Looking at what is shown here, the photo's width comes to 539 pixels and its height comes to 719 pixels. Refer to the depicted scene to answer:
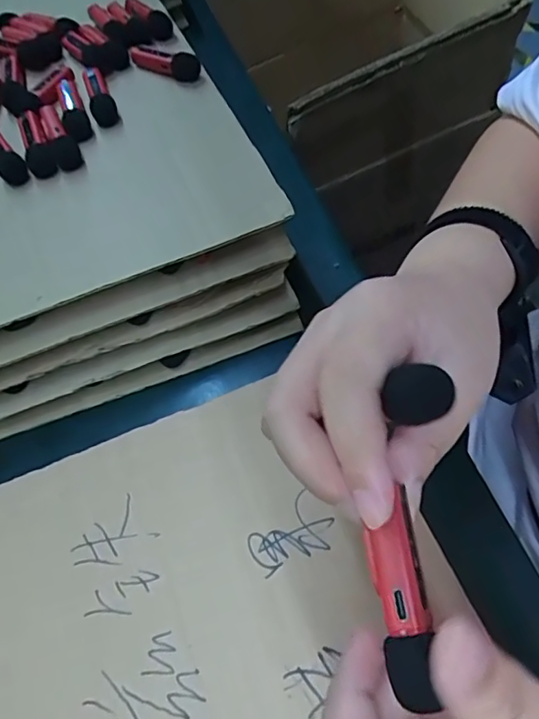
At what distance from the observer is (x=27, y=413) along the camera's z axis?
15.11 inches

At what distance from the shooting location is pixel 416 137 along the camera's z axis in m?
0.796

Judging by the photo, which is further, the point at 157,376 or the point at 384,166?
the point at 384,166

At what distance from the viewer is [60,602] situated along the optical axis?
0.310 m

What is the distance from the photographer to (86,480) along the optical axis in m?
0.342

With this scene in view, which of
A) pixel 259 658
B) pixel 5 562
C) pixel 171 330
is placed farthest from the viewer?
pixel 171 330

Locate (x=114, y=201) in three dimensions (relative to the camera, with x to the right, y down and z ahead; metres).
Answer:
(-0.113, -0.115, 0.397)

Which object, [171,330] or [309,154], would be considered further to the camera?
[309,154]

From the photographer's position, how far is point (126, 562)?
0.316 m

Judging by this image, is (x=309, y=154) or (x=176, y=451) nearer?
(x=176, y=451)

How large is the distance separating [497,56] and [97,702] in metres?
0.830

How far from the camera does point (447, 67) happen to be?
705mm

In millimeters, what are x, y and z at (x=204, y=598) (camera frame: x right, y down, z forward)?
(-36, 133, 303)

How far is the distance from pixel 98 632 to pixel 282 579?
105 mm

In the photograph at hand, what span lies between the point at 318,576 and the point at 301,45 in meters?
0.896

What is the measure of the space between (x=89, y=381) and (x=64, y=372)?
0.72 inches

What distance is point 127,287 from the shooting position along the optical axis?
35.3 centimetres

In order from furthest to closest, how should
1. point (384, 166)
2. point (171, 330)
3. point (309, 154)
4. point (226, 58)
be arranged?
point (384, 166) → point (309, 154) → point (226, 58) → point (171, 330)

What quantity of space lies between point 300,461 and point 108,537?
18.9 centimetres

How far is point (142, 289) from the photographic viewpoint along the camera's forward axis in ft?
1.176

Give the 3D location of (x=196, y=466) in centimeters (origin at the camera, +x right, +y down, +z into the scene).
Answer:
(-4.6, 6.7, 34.3)

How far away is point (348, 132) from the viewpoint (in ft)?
2.374

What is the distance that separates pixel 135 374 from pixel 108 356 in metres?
0.026
